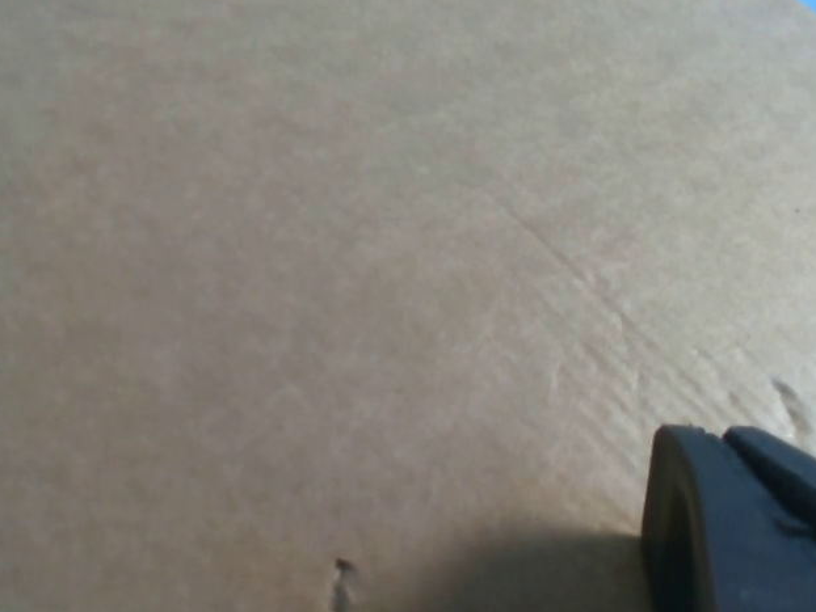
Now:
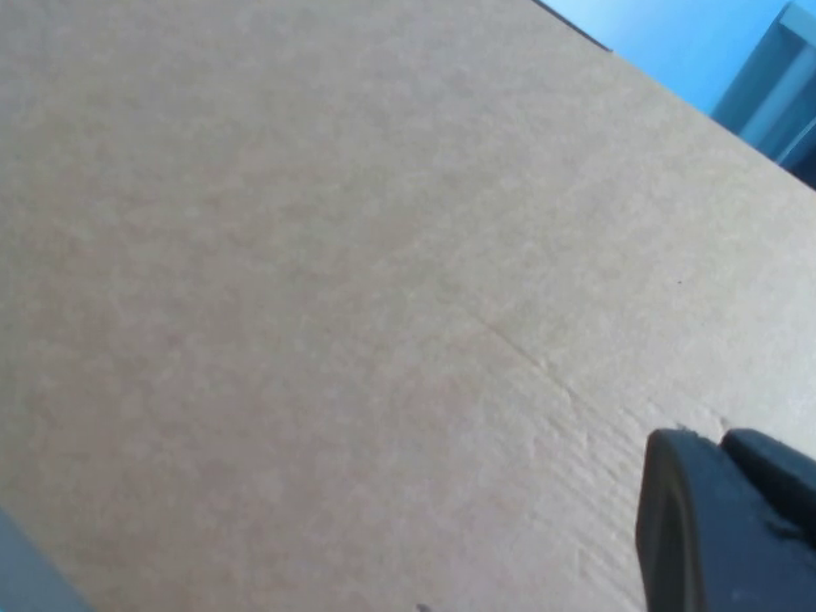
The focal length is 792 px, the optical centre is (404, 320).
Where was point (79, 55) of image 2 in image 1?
out of view
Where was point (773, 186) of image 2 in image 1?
out of view
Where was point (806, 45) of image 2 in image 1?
out of view
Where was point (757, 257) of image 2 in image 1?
out of view
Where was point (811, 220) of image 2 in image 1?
out of view
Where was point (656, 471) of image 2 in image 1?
on the gripper
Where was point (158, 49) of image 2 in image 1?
out of view
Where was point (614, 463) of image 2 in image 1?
hidden
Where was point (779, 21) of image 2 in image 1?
out of view
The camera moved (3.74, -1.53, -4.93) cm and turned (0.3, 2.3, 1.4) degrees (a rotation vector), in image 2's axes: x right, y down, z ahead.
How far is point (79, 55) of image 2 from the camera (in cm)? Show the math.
Same point in image 1: out of view, so can't triangulate
Depth by eye ≈ 44.4 cm
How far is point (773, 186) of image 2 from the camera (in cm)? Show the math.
Same point in image 1: out of view, so can't triangulate
Depth by eye ≈ 53.3 cm
